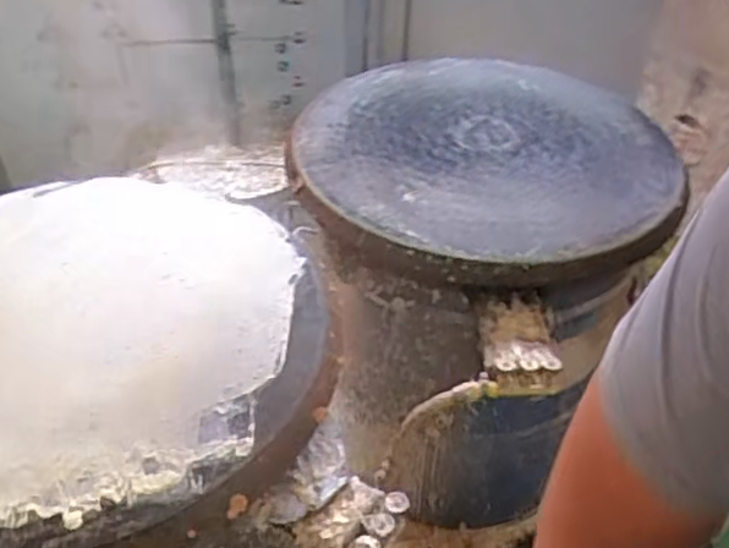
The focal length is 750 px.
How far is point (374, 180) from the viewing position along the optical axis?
1183mm

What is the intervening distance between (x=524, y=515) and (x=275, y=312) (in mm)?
929

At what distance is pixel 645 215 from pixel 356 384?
614mm

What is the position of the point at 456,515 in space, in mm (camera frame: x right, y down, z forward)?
(190, 496, 1535)

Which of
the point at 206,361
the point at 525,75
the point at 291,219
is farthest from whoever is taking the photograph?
the point at 291,219

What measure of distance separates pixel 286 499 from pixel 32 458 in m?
0.268

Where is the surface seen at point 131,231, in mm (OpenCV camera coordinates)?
(-322, -58, 1034)

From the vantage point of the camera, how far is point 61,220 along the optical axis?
1046 mm

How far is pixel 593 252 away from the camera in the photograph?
1.054 m

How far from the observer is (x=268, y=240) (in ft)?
3.437

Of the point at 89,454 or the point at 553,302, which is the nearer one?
the point at 89,454

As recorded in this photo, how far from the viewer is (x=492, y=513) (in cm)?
156.9

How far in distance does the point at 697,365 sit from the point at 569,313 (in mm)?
898

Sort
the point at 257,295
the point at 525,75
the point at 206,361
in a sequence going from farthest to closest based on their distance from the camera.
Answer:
the point at 525,75 → the point at 257,295 → the point at 206,361

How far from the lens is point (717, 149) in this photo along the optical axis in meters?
1.382

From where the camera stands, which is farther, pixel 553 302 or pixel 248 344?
pixel 553 302

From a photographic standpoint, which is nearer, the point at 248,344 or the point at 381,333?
the point at 248,344

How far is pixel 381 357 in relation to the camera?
1.310 meters

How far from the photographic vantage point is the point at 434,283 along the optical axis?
1.082 meters

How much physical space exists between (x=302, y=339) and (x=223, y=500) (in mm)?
233

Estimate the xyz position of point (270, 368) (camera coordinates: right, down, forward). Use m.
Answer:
(-0.109, 0.110, 0.869)

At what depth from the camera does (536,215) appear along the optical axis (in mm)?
1113

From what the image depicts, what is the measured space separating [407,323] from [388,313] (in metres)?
0.037
